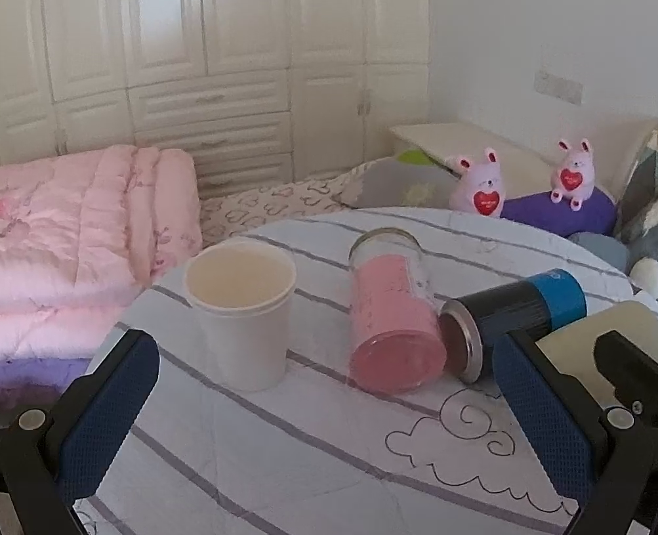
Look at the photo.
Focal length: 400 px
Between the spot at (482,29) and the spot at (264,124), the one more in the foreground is the spot at (482,29).
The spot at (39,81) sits 1.41 m from the camera.
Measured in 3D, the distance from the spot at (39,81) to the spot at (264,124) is 1.18 m.
